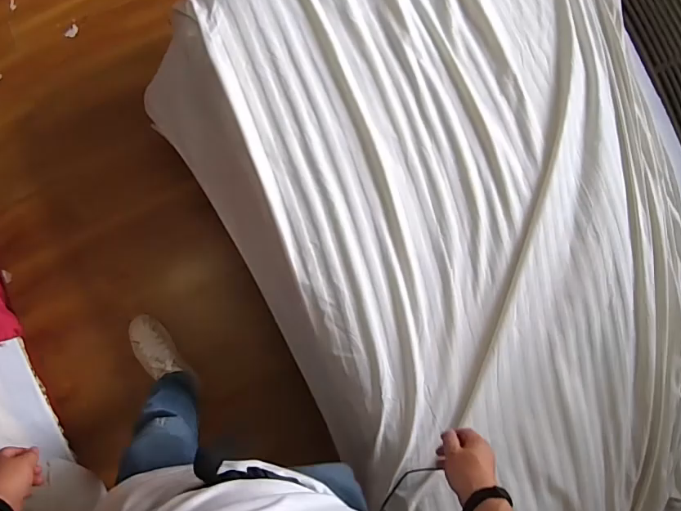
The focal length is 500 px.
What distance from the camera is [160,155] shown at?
52.48 inches

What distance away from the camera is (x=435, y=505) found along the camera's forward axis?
98.1 cm

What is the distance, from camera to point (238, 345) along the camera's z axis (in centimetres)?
125.1

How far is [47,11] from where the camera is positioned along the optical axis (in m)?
1.239

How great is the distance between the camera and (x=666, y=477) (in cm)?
110.0

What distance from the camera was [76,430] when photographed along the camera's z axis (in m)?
1.233

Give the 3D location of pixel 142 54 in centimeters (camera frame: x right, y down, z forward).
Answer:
(-56.2, -60.3, 131.8)

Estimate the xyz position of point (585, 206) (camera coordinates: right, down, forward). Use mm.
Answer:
(590, -114, 1098)

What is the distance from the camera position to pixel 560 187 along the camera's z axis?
1.075 metres

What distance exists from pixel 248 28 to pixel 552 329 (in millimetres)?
908

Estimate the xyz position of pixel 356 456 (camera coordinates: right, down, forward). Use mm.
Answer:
(48, 440, 1053)

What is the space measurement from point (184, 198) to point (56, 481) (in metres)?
0.831

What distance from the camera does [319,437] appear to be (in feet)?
3.853

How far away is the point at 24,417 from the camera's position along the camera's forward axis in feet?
2.946
